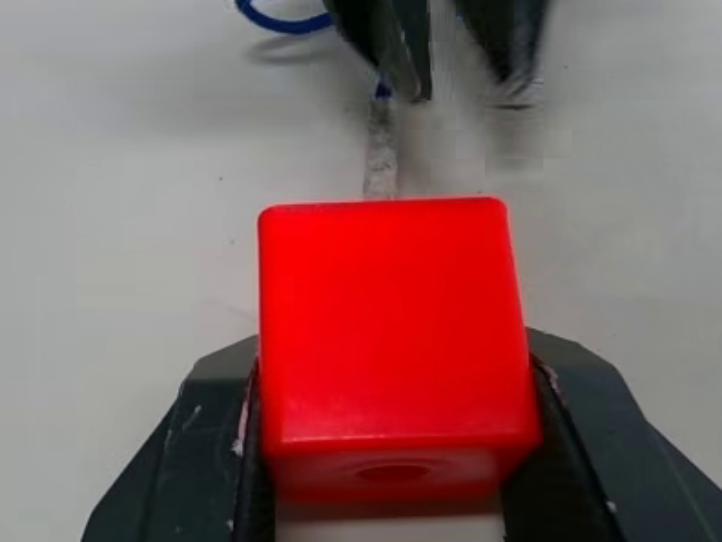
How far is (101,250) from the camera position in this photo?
11.5 centimetres

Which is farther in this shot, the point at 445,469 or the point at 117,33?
the point at 117,33

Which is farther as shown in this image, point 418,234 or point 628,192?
point 628,192

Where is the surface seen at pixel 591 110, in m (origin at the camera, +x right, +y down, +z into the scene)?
(0.039, -0.028, 0.127)

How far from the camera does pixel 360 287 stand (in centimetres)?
7.7

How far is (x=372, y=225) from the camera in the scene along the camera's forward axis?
80mm

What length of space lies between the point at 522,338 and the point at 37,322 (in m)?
0.075

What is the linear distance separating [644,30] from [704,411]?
74 mm

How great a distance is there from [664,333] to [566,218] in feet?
0.076

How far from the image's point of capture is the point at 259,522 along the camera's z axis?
7.2 cm

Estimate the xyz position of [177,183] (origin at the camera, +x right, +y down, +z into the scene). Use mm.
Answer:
(-32, -15, 122)

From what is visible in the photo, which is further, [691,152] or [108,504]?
[691,152]

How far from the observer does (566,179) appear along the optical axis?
0.394 ft

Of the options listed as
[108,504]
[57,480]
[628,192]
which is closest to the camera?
[108,504]

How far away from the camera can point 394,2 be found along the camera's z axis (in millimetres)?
97

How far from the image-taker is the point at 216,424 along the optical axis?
7.2cm

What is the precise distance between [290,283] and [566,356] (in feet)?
0.104

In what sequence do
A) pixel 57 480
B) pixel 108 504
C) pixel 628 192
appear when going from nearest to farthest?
pixel 108 504
pixel 57 480
pixel 628 192

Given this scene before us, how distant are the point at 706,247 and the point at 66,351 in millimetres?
99

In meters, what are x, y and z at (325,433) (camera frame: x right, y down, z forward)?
(-0.004, 0.016, 0.071)

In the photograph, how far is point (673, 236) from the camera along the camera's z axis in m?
0.114

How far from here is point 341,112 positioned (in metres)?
0.129

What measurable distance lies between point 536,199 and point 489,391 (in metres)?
0.053
